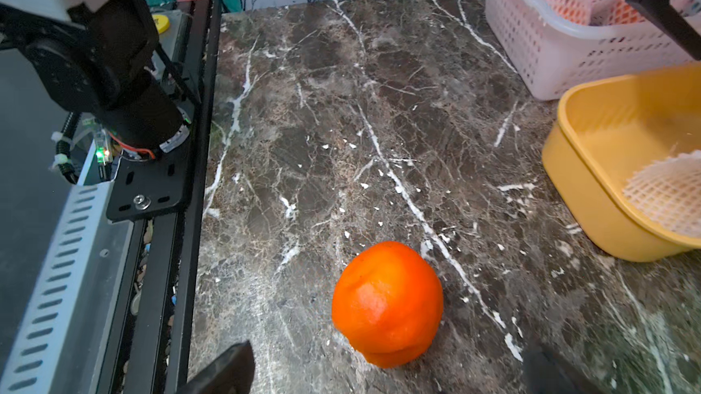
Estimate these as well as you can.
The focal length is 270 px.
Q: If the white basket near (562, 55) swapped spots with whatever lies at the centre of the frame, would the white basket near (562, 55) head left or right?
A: left
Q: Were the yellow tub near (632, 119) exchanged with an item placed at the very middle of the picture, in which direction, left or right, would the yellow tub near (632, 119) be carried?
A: left
